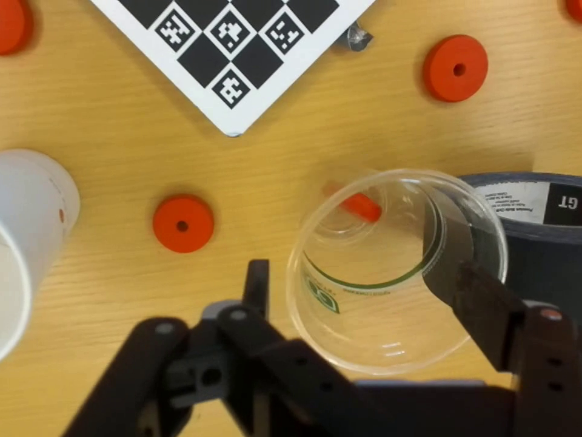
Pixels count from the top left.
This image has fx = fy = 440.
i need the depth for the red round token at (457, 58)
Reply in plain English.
It's about 25.5 cm away.
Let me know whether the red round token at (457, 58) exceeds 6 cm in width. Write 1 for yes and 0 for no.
0
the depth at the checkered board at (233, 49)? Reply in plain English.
Close to 23.2 cm.
